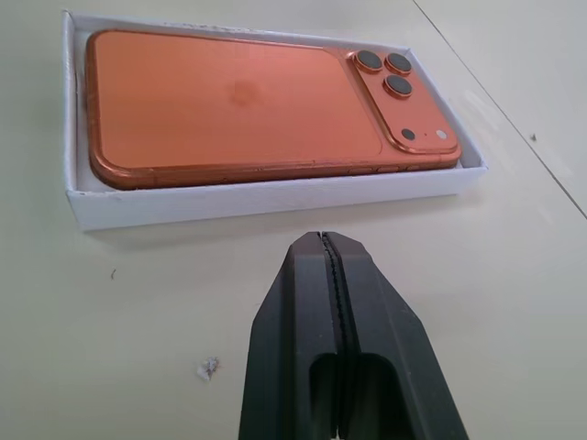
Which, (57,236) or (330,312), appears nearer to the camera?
(330,312)

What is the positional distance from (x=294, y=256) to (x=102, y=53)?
12.8cm

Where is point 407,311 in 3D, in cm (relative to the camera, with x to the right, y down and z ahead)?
(2.3, 1.8, 6.9)

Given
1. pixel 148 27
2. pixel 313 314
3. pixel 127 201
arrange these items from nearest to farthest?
1. pixel 313 314
2. pixel 127 201
3. pixel 148 27

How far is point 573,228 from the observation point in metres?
0.209

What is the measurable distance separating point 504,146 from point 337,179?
0.500 ft

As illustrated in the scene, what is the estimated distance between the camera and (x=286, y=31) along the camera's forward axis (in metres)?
0.235

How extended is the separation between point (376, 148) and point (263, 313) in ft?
0.384

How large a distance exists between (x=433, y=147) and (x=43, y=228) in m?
0.167

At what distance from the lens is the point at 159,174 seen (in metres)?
0.124

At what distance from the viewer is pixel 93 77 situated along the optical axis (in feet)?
0.454

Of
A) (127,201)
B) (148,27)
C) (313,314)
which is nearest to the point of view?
(313,314)

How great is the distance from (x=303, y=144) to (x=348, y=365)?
0.351ft

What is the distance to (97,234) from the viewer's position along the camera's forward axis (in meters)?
0.127

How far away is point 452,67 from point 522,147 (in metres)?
0.081

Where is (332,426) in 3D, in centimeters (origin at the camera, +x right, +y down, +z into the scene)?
(0.8, 3.7, 6.4)

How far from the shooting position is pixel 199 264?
0.132m

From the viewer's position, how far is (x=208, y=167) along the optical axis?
13.0cm

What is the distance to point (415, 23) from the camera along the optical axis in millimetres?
293

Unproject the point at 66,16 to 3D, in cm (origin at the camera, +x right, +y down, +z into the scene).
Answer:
(-9.4, -8.6, 15.1)

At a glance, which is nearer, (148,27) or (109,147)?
(109,147)

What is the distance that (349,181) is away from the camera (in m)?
0.152

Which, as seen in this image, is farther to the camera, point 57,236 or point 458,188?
point 458,188
